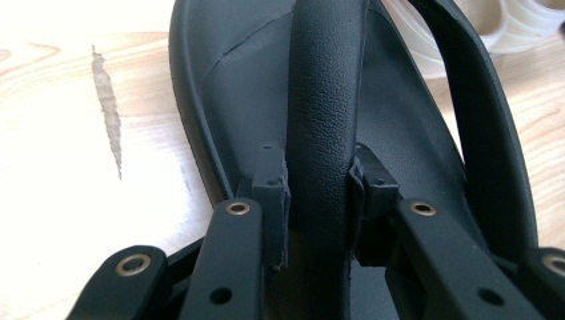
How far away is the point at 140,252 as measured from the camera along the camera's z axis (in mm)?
62

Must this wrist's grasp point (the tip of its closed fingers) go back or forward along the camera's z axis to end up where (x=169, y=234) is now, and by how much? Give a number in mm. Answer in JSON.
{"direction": "forward", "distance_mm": 55}

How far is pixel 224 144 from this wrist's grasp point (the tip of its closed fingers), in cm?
3.6

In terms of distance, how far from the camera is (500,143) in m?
0.162

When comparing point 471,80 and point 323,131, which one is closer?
point 323,131

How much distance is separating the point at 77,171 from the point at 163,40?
0.339 ft

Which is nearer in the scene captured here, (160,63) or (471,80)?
(471,80)

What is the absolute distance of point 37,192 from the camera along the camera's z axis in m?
0.156

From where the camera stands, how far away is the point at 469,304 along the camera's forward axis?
0.048 m

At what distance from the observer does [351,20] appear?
88mm

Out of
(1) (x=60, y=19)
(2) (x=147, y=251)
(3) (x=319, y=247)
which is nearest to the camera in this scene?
(2) (x=147, y=251)

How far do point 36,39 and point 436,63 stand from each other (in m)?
0.268

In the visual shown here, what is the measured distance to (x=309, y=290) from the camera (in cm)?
8.9

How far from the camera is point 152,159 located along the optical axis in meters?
0.176

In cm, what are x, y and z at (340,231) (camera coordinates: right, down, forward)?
(1.8, 2.2, 8.8)

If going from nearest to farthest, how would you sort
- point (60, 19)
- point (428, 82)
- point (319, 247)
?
point (319, 247), point (60, 19), point (428, 82)

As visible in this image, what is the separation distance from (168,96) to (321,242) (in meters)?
0.150

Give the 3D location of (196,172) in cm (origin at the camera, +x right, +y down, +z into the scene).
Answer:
(-5.4, 0.8, 18.1)

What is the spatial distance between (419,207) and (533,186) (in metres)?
0.254

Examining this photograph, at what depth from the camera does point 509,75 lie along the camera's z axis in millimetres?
288

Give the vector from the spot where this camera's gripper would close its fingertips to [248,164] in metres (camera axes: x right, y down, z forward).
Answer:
(-0.024, 0.000, 0.009)

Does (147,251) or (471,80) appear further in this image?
(471,80)

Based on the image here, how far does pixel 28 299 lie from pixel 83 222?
0.135ft

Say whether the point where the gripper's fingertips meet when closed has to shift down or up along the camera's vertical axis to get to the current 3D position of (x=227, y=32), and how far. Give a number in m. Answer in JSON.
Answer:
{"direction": "up", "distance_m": 0.065}

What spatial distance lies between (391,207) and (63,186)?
0.564 ft

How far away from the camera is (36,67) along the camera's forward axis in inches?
6.87

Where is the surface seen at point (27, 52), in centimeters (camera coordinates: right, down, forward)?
(-15.6, -6.6, 17.6)
